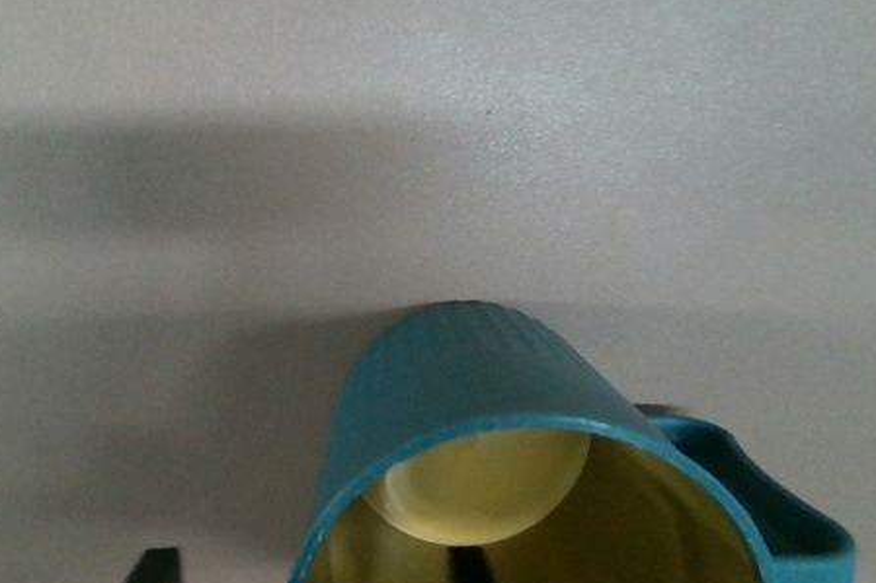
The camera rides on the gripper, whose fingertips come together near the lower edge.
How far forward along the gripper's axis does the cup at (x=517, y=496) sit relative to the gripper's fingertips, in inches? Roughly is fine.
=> Approximately 2in
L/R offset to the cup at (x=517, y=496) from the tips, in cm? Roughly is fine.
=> Right 5cm
